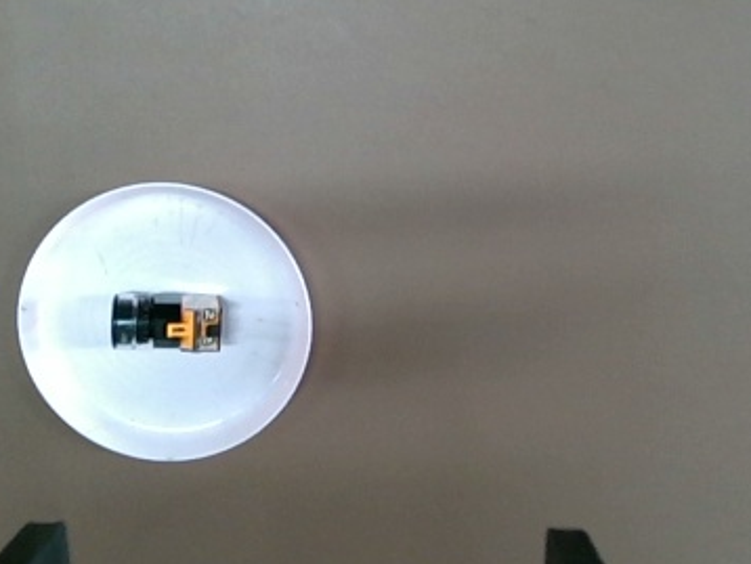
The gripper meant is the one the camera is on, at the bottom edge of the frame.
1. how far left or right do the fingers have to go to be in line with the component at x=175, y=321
Around 10.4 centimeters to the left.
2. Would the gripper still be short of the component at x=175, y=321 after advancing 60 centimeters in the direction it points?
No
